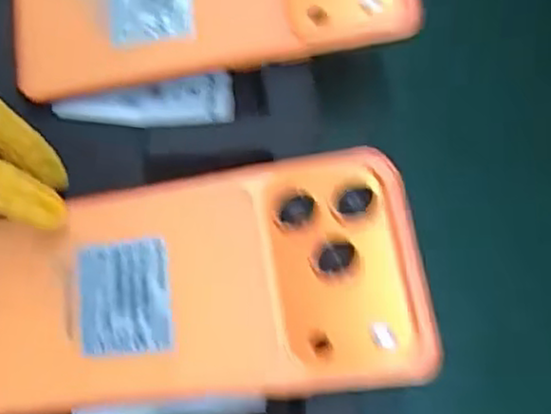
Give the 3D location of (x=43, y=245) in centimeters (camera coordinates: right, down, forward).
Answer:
(-9.1, 1.5, 27.1)

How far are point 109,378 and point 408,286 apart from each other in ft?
0.359

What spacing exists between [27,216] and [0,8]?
12.1 cm

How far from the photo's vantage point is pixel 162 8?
0.290 metres

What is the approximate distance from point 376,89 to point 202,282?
11.7cm

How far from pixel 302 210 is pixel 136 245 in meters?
0.063

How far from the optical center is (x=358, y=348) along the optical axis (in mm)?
254

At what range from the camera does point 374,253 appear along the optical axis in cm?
26.0

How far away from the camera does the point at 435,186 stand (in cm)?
32.5

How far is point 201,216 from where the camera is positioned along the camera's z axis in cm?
26.9

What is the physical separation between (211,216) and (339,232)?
4.7cm

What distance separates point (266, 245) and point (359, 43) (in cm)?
8.6

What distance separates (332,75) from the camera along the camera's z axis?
0.309 metres

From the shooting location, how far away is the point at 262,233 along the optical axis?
0.872 ft

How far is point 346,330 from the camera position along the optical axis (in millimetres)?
255

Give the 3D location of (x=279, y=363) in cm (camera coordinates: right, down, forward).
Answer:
(0.0, 5.2, 25.5)

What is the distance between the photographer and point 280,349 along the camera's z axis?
256mm

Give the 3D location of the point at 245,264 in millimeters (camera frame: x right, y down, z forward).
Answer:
(-12, 20, 263)
